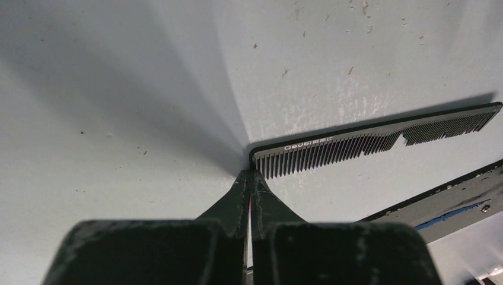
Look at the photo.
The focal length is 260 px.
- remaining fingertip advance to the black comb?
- roughly 0.8 cm
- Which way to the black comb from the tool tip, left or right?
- right
